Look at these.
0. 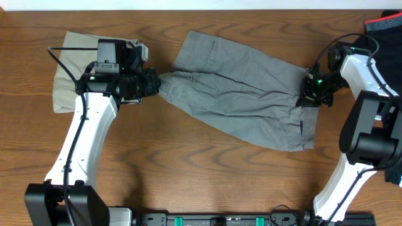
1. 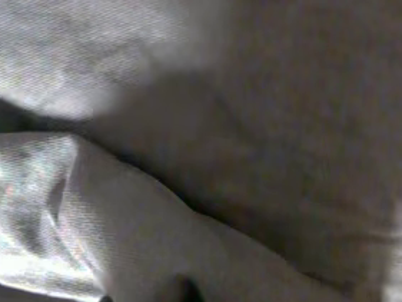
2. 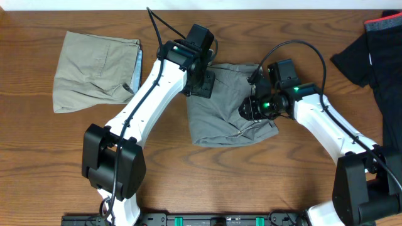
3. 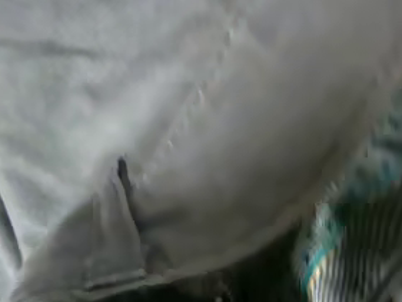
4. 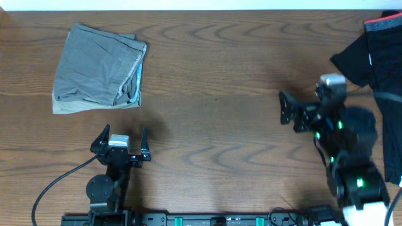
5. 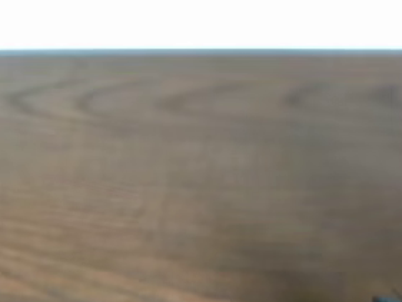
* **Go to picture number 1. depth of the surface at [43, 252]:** 0.10 metres.
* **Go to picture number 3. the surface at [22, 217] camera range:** 0.14 metres.
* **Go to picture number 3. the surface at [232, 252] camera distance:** 0.11 metres.
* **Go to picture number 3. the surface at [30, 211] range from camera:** 0.14 metres.
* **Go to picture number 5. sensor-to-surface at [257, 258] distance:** 0.40 metres.
